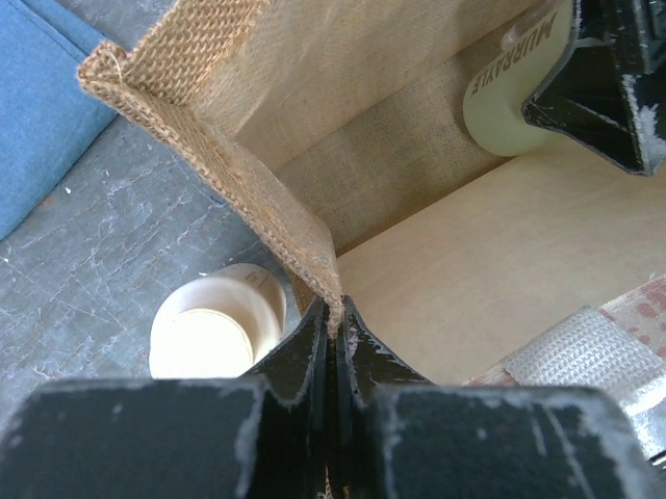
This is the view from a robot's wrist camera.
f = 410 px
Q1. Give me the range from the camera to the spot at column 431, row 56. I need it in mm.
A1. 317

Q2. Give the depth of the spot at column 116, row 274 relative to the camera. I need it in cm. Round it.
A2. 33

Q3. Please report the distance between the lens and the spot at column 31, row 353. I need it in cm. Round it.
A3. 32

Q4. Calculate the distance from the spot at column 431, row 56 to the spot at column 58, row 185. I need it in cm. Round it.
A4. 31

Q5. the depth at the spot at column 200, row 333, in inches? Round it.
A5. 7

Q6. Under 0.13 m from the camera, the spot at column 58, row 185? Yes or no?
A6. no

